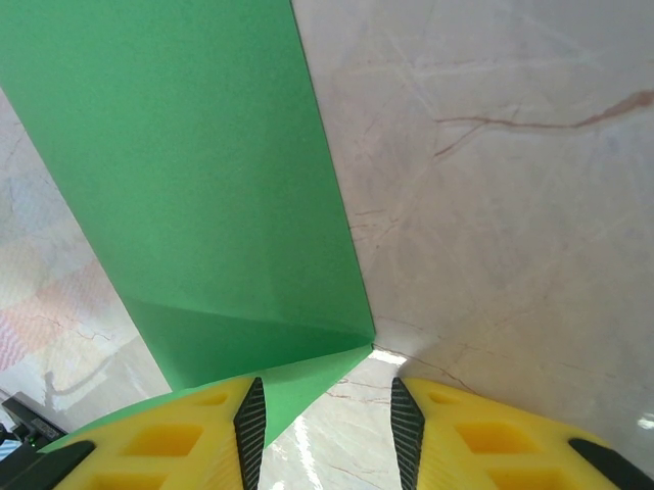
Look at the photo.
### Tell me whether the green paper located at x=169, y=114 is left or right of the end effector.
Left

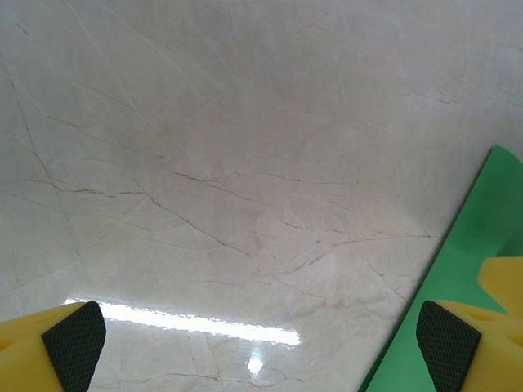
### Tell me whether the green paper located at x=487, y=229 is left or right of the end effector.
Right

